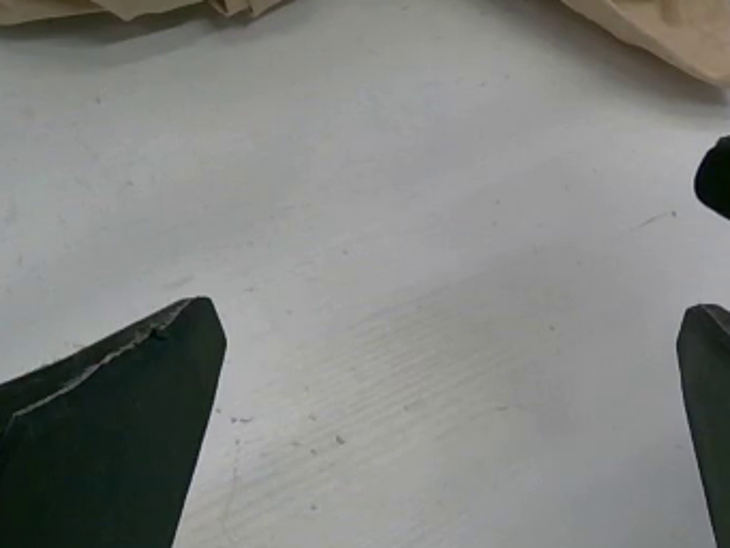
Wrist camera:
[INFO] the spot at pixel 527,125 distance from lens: 371 mm
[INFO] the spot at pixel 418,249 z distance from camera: 332 mm
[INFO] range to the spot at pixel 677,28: 400 mm
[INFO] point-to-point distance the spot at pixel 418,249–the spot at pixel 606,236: 86 mm
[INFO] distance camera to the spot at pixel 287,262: 319 mm
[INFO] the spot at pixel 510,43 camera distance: 391 mm
